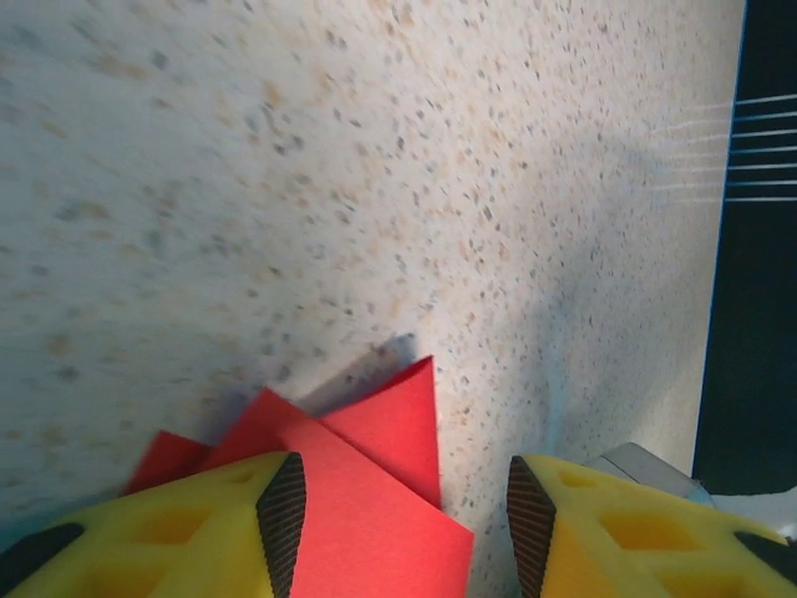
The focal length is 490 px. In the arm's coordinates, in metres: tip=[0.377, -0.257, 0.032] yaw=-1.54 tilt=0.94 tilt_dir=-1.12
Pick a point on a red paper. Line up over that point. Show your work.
Red paper: at (375, 541)
Going straight down, the gripper lands at: (332, 446)
Gap right in the image: about 0.014 m
Gap up in the image: about -0.030 m
Image right, in the arm's axes = (cos(yaw), sin(yaw)) = (cos(-1.54), sin(-1.54)) = (0.031, -1.000)
Image up, in the arm's axes = (-sin(yaw), cos(yaw)) = (1.000, 0.031)
Move = gap right * image right + gap up * image up = 0.014 * (0.031, -1.000) + (-0.030) * (1.000, 0.031) = (-0.030, -0.015) m
New position = tip + move = (0.377, -0.257) + (-0.030, -0.015) = (0.347, -0.272) m
Distance to move = sqrt((-0.030)^2 + (-0.015)^2) = 0.034 m
Lined up before moving (within 0.02 m)? 0.034 >= 0.02, so no
